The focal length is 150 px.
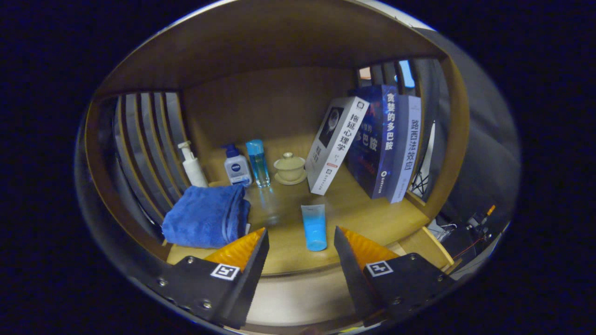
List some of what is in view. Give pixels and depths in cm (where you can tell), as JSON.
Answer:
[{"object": "saucer", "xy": [292, 183], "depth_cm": 37.6}, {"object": "clear blue bottle", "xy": [258, 163]}]

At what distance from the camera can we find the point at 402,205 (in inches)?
10.66

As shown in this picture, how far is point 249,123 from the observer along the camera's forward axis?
0.376 meters

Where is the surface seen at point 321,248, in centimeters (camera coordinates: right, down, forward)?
(2.7, 12.7, 20.1)

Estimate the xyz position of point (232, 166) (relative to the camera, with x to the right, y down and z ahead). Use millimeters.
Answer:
(-178, -21, 356)

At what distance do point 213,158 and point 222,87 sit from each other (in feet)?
0.788

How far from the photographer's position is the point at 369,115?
0.258 m

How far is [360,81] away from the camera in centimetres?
35.5

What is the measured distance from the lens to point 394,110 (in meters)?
0.209

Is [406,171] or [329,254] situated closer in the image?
[329,254]

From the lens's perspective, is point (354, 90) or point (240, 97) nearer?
point (354, 90)

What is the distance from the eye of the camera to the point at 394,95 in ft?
0.639

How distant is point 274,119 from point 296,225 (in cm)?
31.1

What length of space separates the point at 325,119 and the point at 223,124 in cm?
28.3

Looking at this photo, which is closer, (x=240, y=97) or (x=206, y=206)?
(x=206, y=206)

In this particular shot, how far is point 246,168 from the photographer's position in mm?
377

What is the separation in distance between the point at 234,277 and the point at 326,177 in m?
0.281

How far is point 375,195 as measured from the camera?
0.995ft
